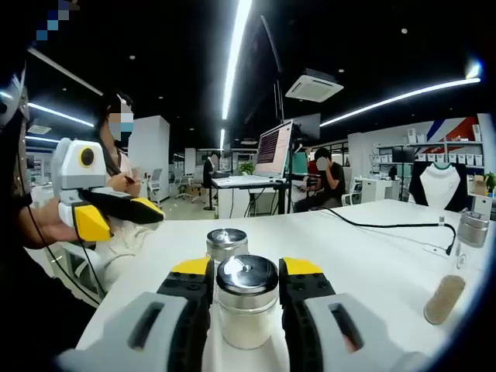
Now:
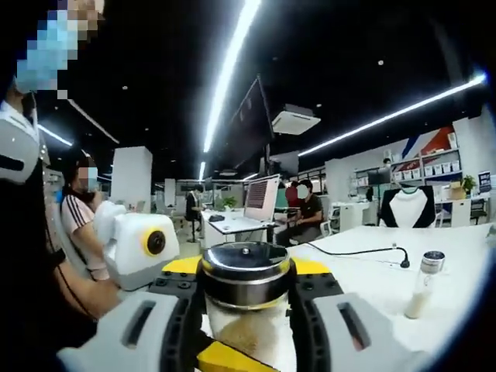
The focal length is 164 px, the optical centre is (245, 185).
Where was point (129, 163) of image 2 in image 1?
[144, 133]
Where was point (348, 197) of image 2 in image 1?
[370, 173]
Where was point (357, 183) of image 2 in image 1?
[380, 160]
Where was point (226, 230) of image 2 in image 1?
[224, 184]
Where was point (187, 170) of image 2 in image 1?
[206, 140]
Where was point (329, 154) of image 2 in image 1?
[352, 126]
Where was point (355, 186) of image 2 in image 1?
[378, 163]
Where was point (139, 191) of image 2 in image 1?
[157, 160]
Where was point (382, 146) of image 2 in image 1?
[406, 125]
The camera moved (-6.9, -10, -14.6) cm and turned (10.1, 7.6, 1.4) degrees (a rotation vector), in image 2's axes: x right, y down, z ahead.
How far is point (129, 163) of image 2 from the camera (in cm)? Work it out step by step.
In image 1: (144, 133)
Lens distortion: too large to triangulate
Estimated depth ≈ 390.5 cm
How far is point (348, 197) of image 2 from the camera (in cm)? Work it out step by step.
In image 1: (370, 173)
Lens distortion: too large to triangulate
Estimated depth ≈ 487.8 cm
